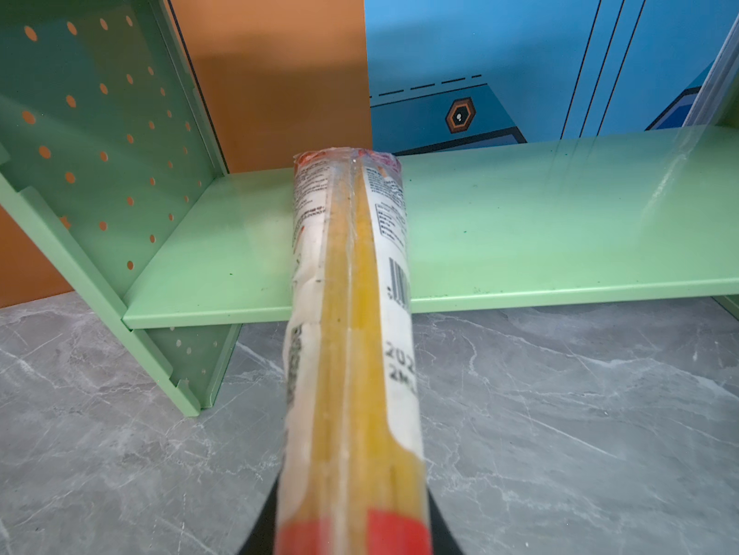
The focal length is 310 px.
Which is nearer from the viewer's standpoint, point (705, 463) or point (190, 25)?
point (705, 463)

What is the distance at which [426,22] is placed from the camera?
378mm

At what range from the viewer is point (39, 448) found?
10.03 inches

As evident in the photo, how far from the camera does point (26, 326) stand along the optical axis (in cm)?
36.3

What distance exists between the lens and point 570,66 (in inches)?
18.35

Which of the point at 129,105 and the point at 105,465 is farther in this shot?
the point at 105,465

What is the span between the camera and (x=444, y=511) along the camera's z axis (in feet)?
0.70

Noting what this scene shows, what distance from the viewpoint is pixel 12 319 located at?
374mm

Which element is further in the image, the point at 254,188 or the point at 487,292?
the point at 254,188

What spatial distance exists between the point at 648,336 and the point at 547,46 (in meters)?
0.37

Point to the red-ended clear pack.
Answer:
(351, 312)

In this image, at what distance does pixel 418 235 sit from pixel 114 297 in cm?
19.6

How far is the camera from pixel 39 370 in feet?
1.03

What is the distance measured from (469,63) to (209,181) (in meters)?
0.36

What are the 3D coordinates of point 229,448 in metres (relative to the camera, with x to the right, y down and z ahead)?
(-0.114, 0.130, 0.248)

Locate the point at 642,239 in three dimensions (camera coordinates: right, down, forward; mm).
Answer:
(165, -22, 200)

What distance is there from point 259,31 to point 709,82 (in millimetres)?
708

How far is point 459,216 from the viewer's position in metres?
0.23
